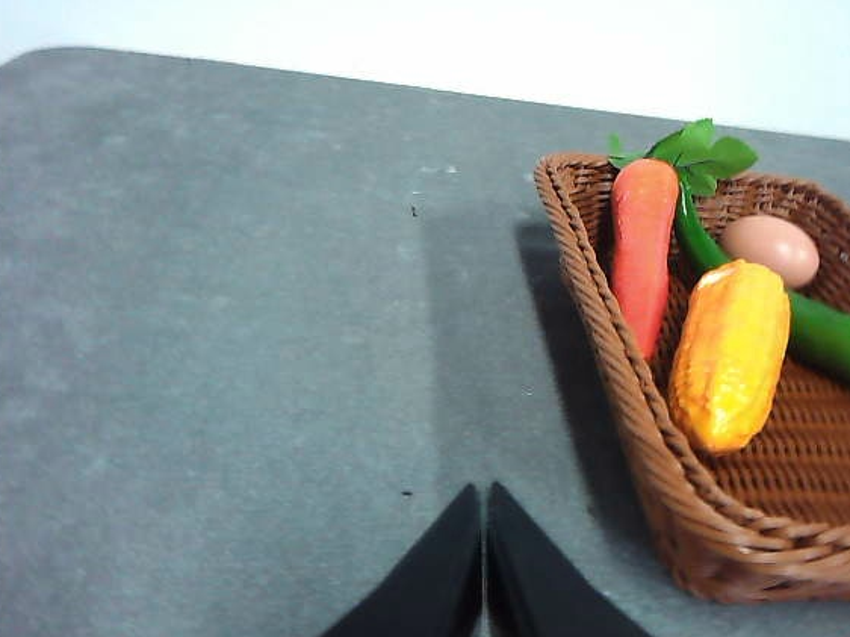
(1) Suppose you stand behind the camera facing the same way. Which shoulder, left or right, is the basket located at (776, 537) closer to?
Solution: Right.
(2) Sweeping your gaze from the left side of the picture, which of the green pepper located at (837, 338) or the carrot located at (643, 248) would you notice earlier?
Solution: The carrot.
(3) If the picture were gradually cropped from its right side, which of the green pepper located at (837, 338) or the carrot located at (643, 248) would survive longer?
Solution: The carrot.
